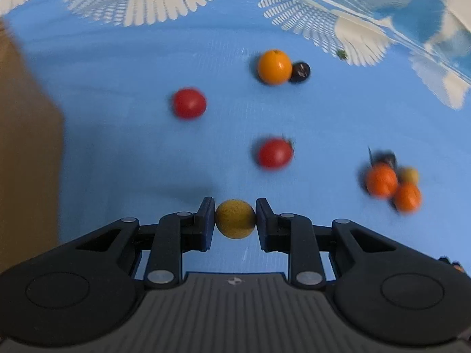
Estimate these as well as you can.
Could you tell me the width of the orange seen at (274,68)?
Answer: 37 mm
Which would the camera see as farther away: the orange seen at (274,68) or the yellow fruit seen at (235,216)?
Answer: the orange
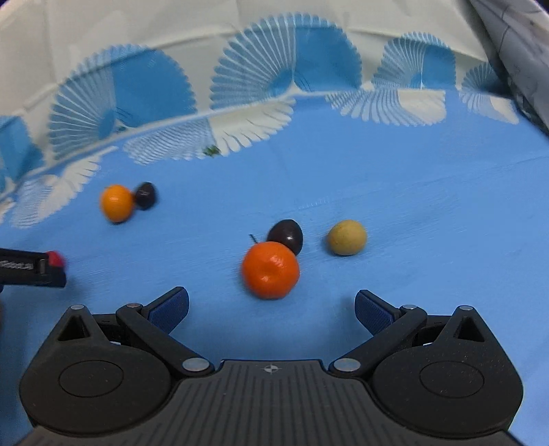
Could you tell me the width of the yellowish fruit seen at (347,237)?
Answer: 29 mm
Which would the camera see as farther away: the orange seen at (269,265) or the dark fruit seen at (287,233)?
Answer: the dark fruit
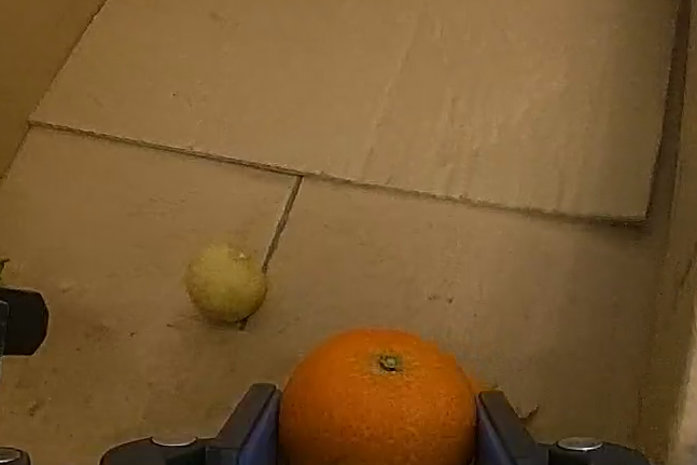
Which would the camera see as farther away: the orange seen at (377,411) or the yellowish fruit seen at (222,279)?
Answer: the yellowish fruit
